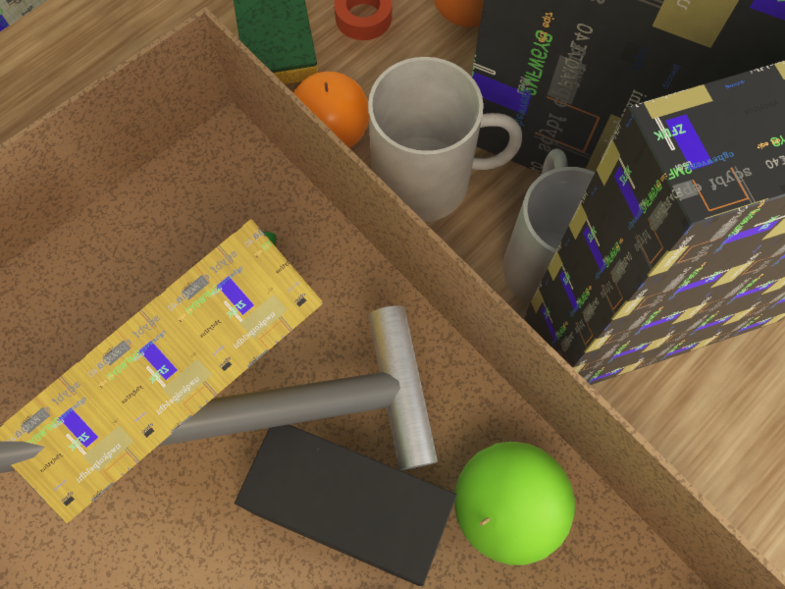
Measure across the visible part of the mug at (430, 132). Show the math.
True size ~ 10.5 cm
Endpoints: (377, 79), (470, 172)
Size in the image = sqrt((470 - 377)**2 + (172 - 79)**2) = 132 px
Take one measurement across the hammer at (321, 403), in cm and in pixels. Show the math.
True size ~ 16.8 cm
Endpoints: (168, 436), (420, 383)
Size in the image = sqrt((420 - 168)**2 + (436 - 383)**2) = 258 px
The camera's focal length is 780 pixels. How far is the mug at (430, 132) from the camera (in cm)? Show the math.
Depth = focal length * true size / size in the image = 780 * 10.5 / 132 = 62.0 cm
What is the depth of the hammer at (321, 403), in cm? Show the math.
Depth = focal length * true size / size in the image = 780 * 16.8 / 258 = 50.8 cm
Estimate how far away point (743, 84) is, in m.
0.34
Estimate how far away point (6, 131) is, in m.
0.70
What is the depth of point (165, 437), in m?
0.47
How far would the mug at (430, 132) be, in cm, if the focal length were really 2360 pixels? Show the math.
Depth = focal length * true size / size in the image = 2360 * 10.5 / 132 = 187.7 cm
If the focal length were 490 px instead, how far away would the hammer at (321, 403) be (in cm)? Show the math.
Depth = focal length * true size / size in the image = 490 * 16.8 / 258 = 31.9 cm
